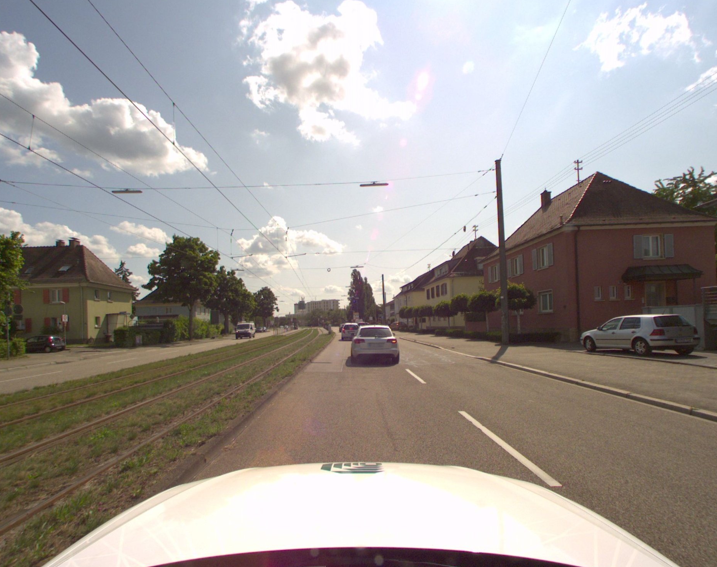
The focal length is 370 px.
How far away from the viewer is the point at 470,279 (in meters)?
45.7

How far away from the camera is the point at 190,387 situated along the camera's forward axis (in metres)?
9.14

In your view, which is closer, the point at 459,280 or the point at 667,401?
the point at 667,401

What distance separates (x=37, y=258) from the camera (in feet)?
128

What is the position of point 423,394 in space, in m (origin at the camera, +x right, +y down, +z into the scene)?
(1.35, 2.32, 7.70)

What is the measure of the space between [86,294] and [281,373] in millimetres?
35805

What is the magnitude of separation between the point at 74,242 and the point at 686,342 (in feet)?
167

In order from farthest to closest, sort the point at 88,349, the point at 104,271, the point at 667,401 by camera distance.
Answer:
the point at 104,271 → the point at 88,349 → the point at 667,401

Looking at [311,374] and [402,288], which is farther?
[402,288]

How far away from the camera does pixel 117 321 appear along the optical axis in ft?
132

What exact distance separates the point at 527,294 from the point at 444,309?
47.3ft

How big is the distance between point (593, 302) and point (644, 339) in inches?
392

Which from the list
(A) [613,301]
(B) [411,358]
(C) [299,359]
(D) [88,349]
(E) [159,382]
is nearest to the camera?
(E) [159,382]

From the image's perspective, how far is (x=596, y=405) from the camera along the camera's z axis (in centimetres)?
665

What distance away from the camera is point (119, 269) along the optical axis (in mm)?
76857

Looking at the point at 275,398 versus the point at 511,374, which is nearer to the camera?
the point at 275,398

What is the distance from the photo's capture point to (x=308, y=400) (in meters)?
7.28

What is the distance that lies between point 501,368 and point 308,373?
6.17 m

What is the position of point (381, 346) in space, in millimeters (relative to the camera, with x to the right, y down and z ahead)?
(788, 2247, 13199)

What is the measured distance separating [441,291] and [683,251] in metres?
27.1

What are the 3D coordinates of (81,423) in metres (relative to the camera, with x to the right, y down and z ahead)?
(-4.56, 2.27, 5.77)

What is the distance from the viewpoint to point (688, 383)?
26.8 ft

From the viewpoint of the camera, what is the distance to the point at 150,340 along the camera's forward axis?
1486 inches
